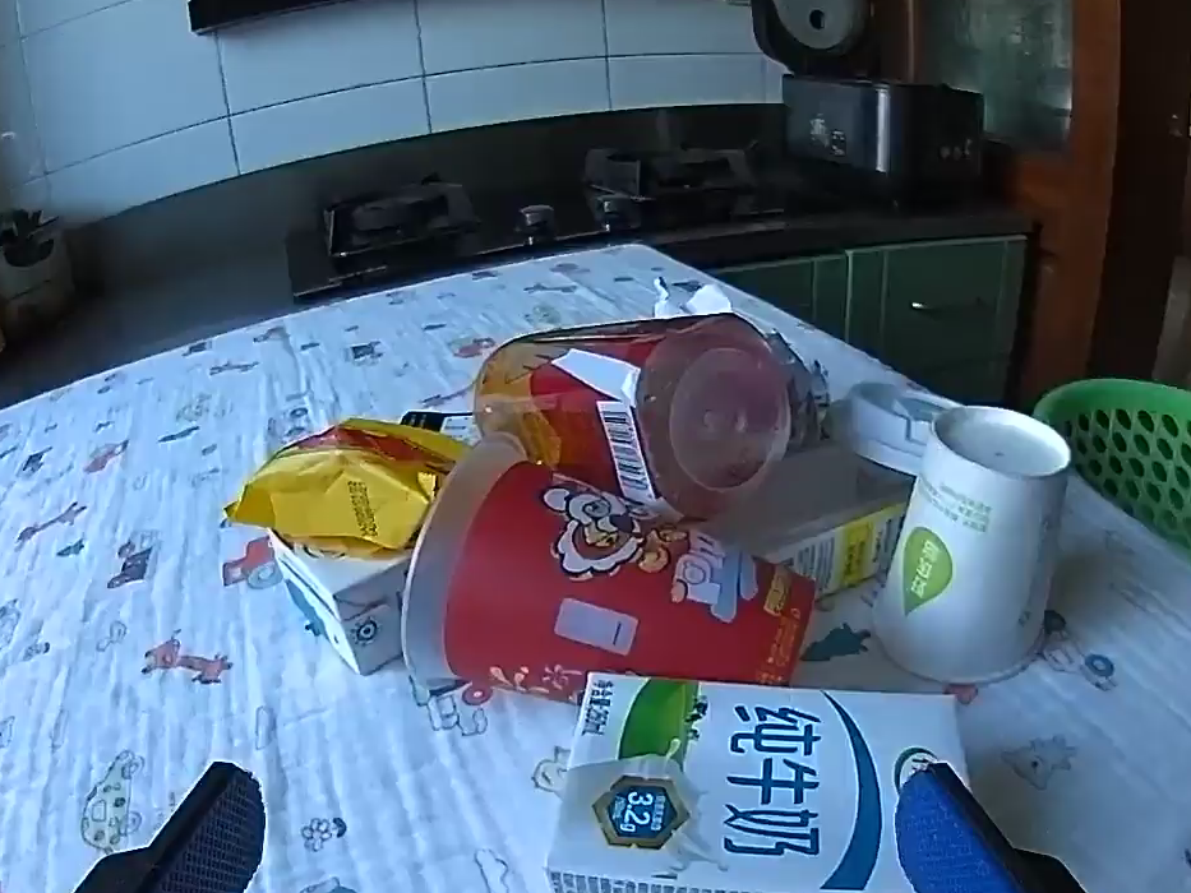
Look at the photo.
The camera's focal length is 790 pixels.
**Question:** If this shot were printed on clear film and looked at from the front, would the red cup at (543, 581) appear on the left or right of the yellow wrapper?
**Answer:** Right

**Question:** If I poke the yellow wrapper on its left side, will it slide toward the centre of the photo?
**Answer:** Yes

